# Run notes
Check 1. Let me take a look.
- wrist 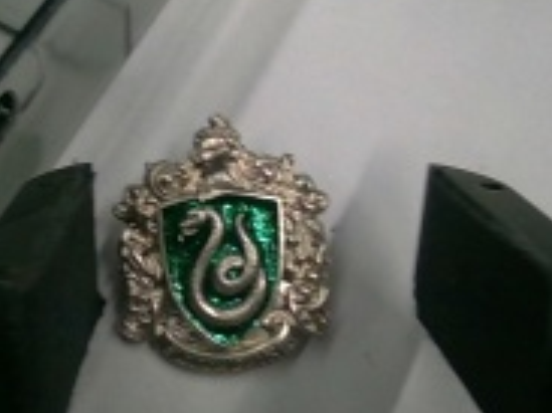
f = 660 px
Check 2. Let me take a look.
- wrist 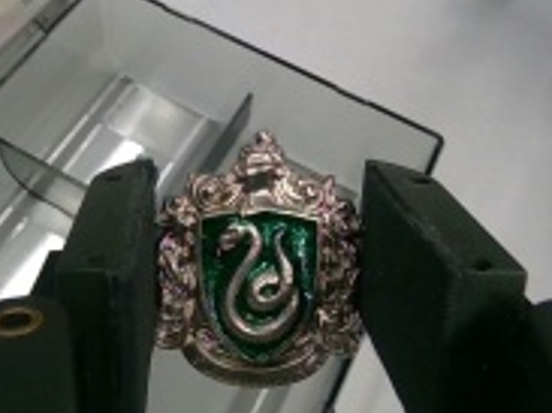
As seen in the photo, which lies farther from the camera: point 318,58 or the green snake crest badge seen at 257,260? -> point 318,58
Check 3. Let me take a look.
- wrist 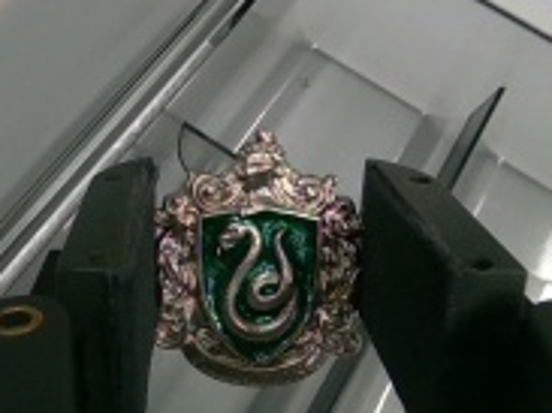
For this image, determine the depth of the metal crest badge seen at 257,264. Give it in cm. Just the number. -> 8.8
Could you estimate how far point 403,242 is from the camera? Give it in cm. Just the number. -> 8.3
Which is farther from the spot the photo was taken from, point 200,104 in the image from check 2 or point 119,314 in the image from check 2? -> point 200,104 in the image from check 2
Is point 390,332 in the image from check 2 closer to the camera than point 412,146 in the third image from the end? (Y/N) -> Y.
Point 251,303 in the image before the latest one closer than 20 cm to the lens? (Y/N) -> Y.
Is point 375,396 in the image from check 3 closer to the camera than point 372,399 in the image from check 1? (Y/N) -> N.
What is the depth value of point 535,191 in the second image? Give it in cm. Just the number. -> 25.8
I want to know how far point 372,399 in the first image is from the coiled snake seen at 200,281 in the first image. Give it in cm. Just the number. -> 3.5
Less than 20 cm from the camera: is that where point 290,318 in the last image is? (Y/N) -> Y.
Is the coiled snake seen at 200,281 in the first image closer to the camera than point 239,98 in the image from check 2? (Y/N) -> Y.
